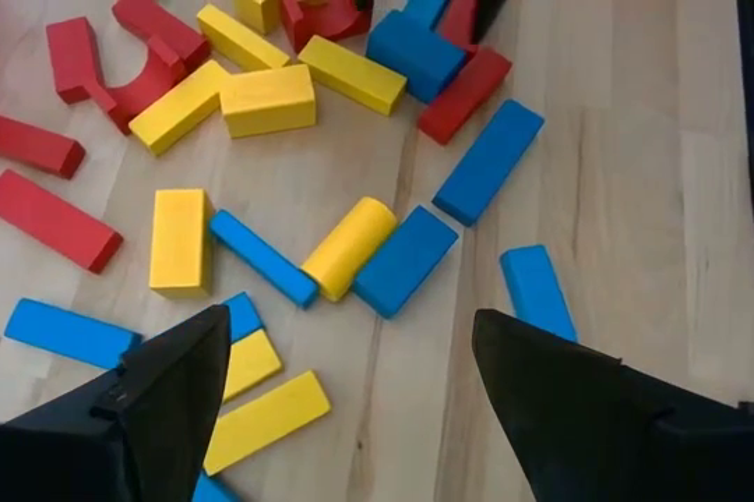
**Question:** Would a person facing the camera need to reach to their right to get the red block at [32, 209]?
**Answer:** yes

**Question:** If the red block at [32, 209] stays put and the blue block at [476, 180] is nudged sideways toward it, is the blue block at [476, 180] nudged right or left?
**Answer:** left

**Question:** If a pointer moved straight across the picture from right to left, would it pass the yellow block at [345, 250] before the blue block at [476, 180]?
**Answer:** no

